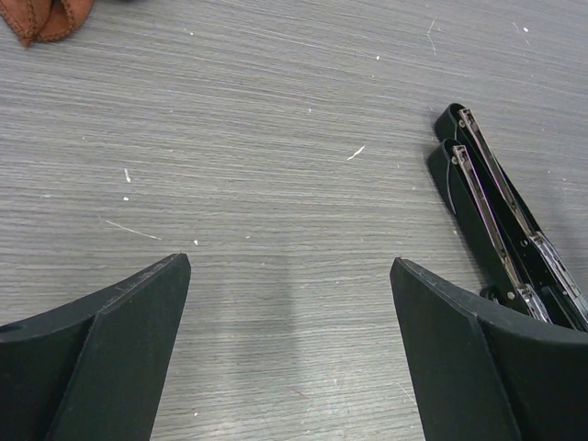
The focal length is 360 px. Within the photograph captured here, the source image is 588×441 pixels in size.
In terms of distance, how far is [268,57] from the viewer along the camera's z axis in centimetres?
32.5

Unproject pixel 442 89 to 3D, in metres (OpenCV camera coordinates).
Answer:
(0.159, -0.142, 0.383)

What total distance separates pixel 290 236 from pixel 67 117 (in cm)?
18.0

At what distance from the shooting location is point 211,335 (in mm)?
232

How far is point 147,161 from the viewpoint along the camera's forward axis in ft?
0.846

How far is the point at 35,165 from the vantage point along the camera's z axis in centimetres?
23.4

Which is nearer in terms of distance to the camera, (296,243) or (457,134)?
(296,243)

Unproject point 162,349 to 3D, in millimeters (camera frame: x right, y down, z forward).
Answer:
(-44, 42, 119)

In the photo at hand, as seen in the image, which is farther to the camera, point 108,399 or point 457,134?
point 457,134

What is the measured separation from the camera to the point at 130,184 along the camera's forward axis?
0.248 meters

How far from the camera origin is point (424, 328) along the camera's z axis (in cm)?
11.2

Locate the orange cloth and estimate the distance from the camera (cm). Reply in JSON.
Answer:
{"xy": [37, 18], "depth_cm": 25.3}

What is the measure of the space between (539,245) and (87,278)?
354mm

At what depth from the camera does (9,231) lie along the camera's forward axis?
0.710 feet

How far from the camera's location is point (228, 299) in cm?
24.2

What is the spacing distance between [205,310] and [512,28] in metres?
0.518

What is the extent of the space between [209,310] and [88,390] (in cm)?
16.1

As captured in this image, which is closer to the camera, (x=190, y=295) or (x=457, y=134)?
(x=190, y=295)
